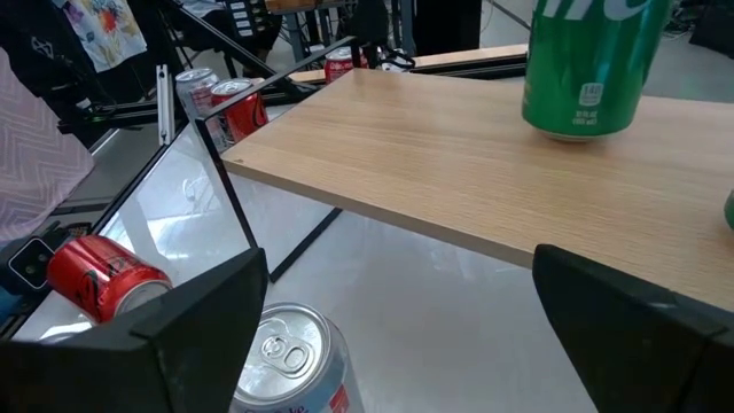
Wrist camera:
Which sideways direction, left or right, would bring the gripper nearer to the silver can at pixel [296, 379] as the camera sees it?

left

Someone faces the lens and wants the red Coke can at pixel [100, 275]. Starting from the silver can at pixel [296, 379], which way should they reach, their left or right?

right

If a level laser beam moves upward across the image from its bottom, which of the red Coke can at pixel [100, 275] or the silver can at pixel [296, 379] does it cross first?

the silver can

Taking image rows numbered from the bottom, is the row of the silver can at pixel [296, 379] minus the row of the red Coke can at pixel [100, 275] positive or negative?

negative

